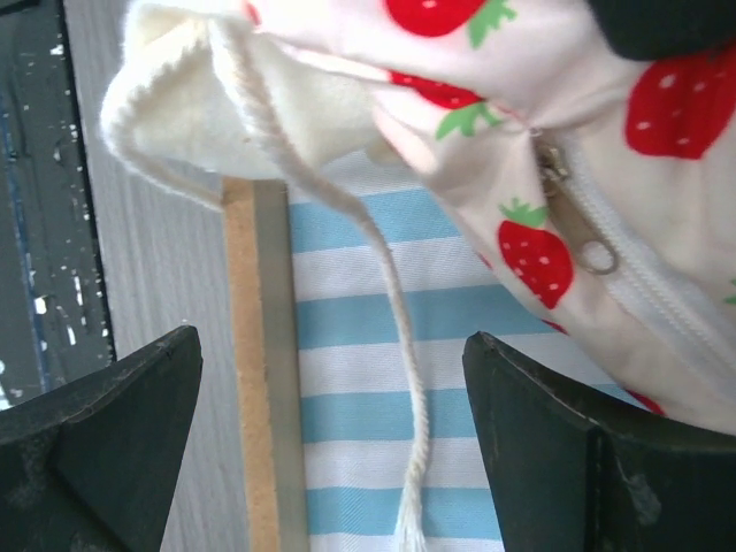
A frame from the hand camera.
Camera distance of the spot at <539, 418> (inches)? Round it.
It's about 4 inches away.
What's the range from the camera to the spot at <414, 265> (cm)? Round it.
I'd estimate 20 centimetres.
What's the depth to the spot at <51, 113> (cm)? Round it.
The depth is 33 centimetres.
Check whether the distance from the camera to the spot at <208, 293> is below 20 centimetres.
No.
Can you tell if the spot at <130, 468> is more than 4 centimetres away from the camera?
Yes.
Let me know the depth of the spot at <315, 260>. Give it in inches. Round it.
Somewhere near 8 inches.
